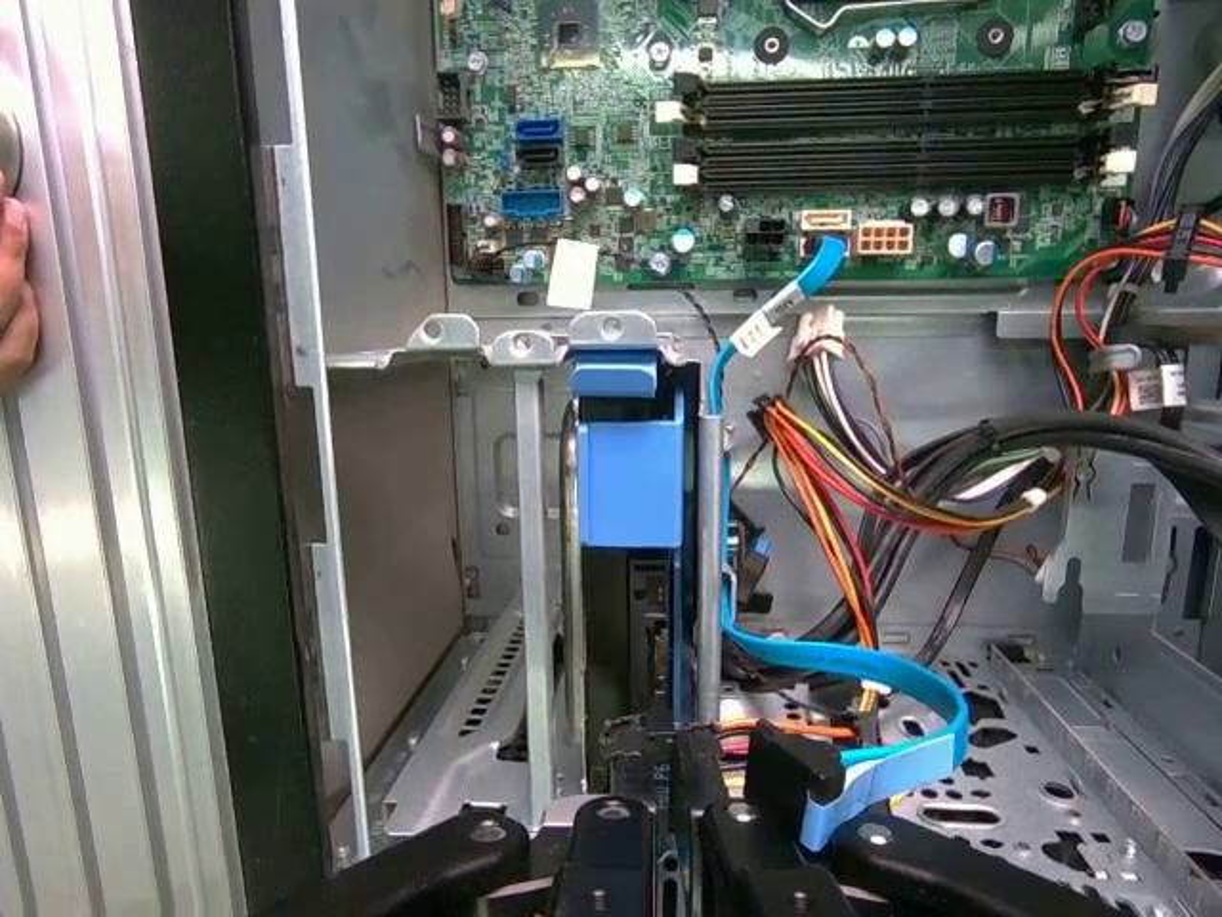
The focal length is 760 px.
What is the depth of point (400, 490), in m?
0.254
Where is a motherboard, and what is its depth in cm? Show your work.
Location: (697, 138)
Edge pixels: (436, 144), (1135, 144)
Apparent span = 1135 − 436 = 699 px
True span ≈ 23.8 cm
Distance = focal length × true span / apparent span = 760 × 23.8 / 699 = 25.9 cm
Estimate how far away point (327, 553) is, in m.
0.156
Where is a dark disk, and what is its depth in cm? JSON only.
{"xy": [770, 42], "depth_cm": 26.5}
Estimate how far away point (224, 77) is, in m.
0.133
